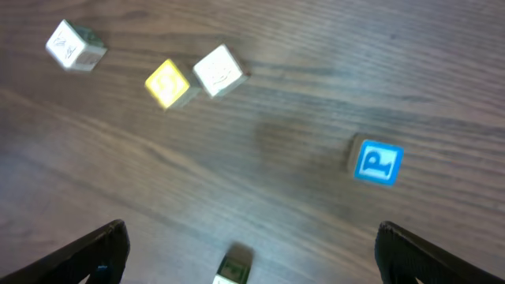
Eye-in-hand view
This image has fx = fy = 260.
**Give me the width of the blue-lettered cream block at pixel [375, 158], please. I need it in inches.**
roughly 1.6 inches

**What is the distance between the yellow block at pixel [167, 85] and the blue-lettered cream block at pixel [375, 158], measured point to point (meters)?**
roughly 0.172 meters

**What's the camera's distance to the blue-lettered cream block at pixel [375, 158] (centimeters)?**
roughly 18.7 centimeters

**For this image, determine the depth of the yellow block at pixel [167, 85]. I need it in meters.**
roughly 0.211 meters

